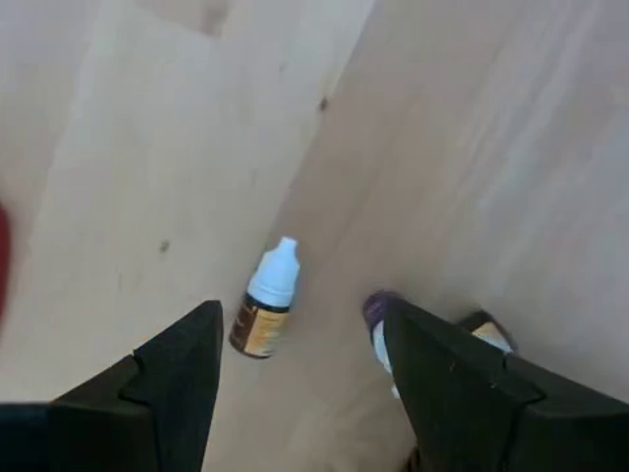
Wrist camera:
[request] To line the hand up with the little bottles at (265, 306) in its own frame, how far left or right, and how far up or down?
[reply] left: 9 millimetres and down: 21 millimetres
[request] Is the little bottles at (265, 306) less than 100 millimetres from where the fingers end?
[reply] yes
